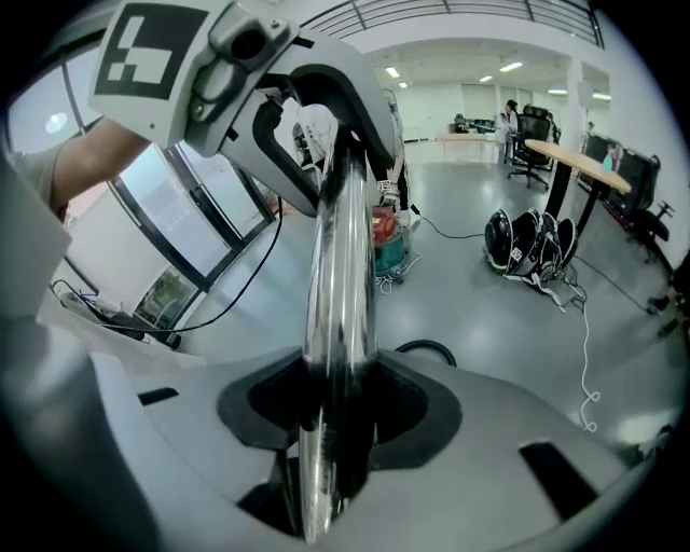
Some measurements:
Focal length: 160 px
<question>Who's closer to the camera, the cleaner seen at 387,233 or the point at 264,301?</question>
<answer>cleaner seen at 387,233</answer>
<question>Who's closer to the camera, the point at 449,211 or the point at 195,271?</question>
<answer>point at 449,211</answer>
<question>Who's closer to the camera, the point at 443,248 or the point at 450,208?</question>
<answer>point at 443,248</answer>
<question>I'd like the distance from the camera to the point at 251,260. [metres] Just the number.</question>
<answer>2.20</answer>
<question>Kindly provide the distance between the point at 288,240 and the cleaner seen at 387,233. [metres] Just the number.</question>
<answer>1.63</answer>
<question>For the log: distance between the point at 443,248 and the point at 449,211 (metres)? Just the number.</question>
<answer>0.65</answer>
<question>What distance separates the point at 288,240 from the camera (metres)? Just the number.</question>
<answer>2.24</answer>
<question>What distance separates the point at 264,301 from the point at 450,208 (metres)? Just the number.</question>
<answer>2.24</answer>
